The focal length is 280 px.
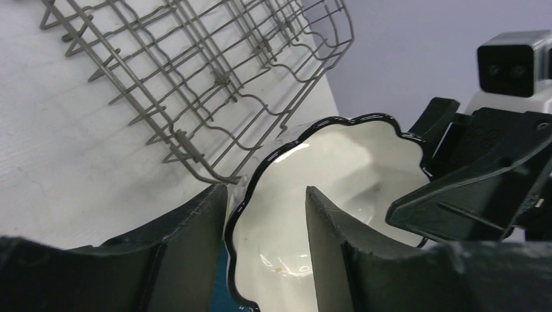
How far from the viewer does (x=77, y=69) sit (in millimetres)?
290

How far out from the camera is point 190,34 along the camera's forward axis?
0.39 m

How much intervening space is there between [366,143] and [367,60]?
521mm

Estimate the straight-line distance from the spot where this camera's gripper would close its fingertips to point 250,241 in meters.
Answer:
0.04

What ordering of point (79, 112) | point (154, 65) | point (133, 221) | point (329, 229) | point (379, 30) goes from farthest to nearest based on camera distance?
point (379, 30) > point (154, 65) > point (133, 221) > point (79, 112) > point (329, 229)

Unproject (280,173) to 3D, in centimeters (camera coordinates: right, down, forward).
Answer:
(0.4, 0.9, 17.3)

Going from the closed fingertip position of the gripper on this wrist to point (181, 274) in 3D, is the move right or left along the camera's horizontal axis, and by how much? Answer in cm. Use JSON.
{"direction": "left", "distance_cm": 2.2}

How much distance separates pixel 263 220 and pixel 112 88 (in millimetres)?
253

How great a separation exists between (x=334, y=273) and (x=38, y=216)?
30.2 centimetres

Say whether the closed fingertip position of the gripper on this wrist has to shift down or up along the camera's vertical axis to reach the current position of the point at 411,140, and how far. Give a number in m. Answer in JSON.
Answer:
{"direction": "up", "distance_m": 0.029}

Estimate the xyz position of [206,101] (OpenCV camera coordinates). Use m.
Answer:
(-0.096, -0.082, 0.401)

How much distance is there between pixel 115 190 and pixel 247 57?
0.940ft

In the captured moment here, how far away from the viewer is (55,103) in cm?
27.5

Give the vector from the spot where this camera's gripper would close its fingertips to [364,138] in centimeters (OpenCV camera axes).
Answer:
(6.3, -3.0, 3.0)

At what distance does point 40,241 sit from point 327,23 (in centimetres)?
61.8

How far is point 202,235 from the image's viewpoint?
0.10 meters

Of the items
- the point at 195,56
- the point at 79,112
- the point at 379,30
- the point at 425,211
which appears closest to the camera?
the point at 425,211

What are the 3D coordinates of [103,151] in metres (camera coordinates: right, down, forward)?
(-0.185, -0.008, 0.302)

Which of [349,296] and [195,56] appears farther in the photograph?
[195,56]

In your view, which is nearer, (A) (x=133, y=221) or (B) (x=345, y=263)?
(B) (x=345, y=263)

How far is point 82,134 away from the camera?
0.950ft

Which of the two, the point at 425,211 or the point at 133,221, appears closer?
the point at 425,211

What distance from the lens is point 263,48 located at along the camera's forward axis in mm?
490

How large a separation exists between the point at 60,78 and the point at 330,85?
22.34 inches

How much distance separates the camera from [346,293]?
0.06 m

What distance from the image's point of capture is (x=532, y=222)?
9.11 inches

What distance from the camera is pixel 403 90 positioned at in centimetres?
62.2
